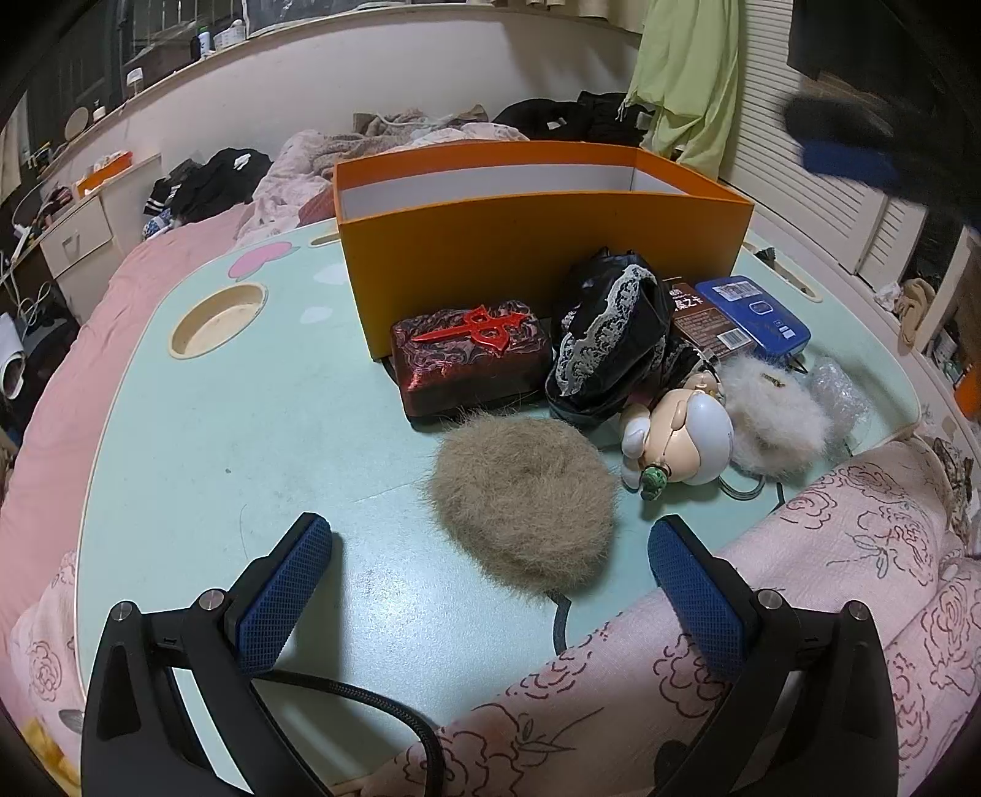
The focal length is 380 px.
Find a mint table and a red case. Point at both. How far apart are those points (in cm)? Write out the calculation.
Mint table: pixel (244, 429), depth ≈ 15.8 cm
Red case: pixel (472, 349), depth ≈ 14.6 cm
Offset in the image plane ≈ 11.7 cm
Depth offset = 15.8 − 14.6 = 1.2 cm
Total distance = √(offset in the image plane² + depth offset²) = √(11.7² + 1.2²) = 11.8 cm
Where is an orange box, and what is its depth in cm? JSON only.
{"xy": [545, 245], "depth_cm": 15.8}
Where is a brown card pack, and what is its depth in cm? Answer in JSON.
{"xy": [706, 319], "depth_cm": 16.7}
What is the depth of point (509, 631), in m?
0.108
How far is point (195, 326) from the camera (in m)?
0.217
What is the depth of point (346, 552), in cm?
12.4
